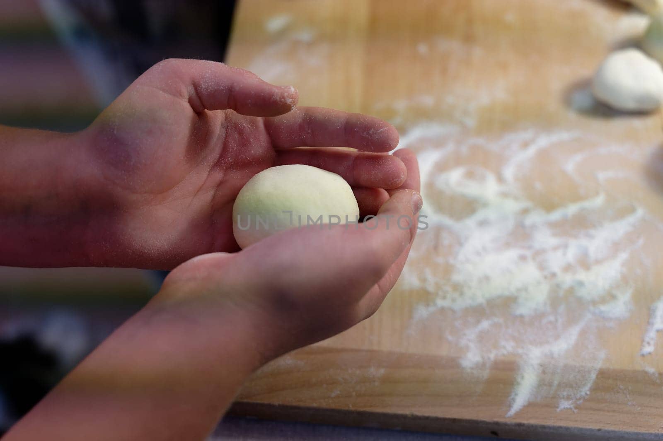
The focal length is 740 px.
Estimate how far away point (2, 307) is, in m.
0.494
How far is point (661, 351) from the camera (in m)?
0.420
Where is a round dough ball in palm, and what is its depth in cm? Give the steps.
Pixel: (291, 202)
Edges: (233, 214), (351, 190)
Span in the image = √((351 − 233)² + (214 − 190)²) = 120 px
Real span ≈ 6.5 cm
Depth = focal length × real span / span in the image = 740 × 6.5 / 120 = 40.1 cm
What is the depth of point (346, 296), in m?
0.342
